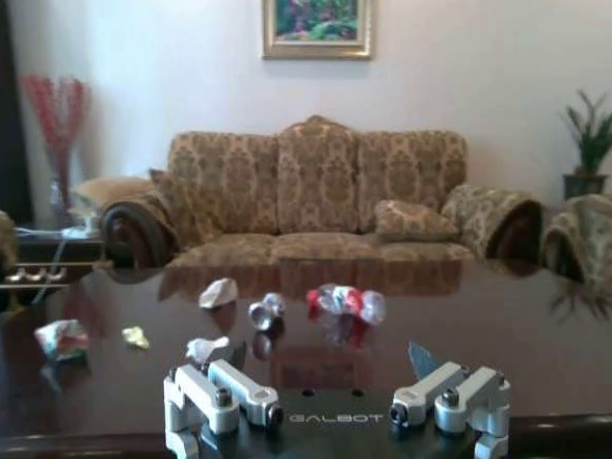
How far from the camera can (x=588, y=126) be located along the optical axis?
2.361 meters

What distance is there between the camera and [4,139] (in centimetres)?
234.3

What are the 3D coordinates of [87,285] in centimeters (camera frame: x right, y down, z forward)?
(-72.3, 13.8, 110.8)

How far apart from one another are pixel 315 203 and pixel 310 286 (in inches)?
48.22

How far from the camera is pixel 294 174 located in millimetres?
2265

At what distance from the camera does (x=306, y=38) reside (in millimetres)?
2470

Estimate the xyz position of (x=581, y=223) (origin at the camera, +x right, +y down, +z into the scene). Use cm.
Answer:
(120.2, -1.9, 146.0)

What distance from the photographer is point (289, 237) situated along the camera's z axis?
2067 millimetres

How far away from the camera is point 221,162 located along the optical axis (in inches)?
89.01

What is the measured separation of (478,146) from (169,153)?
223.3cm

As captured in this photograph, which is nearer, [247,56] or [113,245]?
[113,245]

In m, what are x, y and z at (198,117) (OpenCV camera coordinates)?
(-0.799, -0.623, 2.529)

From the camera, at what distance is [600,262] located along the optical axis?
139.7cm

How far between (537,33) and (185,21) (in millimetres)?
2567

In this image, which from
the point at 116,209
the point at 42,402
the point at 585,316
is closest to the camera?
the point at 42,402

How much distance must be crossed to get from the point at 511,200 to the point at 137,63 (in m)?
2.527

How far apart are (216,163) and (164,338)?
1622 millimetres

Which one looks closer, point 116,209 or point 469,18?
point 116,209

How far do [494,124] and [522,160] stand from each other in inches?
12.12

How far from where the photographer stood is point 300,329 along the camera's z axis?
76.8cm

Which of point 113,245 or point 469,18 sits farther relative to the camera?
point 469,18

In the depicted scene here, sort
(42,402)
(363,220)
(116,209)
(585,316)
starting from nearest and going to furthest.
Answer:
(42,402), (585,316), (116,209), (363,220)

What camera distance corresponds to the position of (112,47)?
2474 millimetres
